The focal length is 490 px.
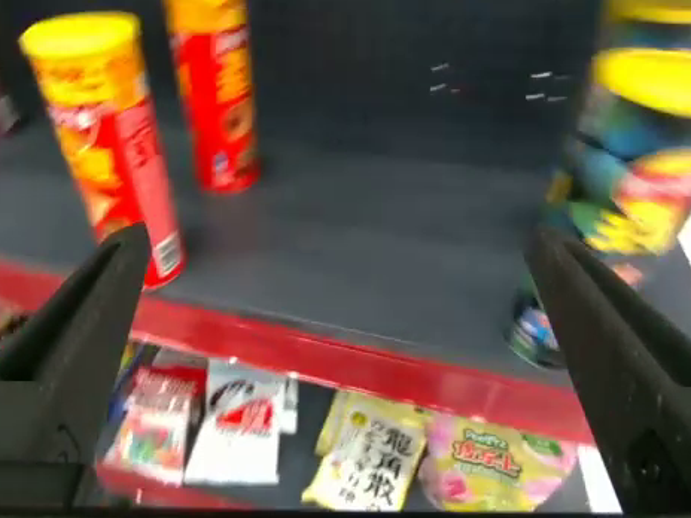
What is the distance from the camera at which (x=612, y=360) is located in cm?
9.3

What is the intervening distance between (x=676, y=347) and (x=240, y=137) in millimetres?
458

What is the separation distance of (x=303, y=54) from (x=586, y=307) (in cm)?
53.9

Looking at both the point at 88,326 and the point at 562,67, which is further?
the point at 562,67

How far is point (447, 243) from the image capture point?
47.8 centimetres

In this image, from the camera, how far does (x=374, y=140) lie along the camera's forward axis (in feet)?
1.975

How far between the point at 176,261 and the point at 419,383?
0.225m

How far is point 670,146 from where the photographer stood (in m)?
0.247

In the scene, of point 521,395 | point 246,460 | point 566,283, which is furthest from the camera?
point 246,460

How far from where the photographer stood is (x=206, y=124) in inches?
18.57

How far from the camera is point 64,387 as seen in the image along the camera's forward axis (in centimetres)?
7.5

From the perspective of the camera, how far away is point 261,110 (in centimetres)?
61.9

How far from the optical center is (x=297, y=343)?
0.386 metres

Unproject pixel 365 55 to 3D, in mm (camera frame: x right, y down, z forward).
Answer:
(21, -230, 554)

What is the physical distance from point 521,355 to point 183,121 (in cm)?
51.5

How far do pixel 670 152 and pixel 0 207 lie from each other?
0.592m

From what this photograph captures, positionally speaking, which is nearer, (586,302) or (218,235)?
(586,302)

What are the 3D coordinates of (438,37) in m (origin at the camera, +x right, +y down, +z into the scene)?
(0.096, -0.234, 0.526)

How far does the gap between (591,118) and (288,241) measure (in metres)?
0.276

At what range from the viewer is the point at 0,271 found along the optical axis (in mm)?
435

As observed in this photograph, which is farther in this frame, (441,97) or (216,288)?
(441,97)

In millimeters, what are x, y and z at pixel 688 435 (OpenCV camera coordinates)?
(48, 25, 75)

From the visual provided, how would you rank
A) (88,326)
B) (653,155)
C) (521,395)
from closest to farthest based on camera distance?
(88,326) < (653,155) < (521,395)
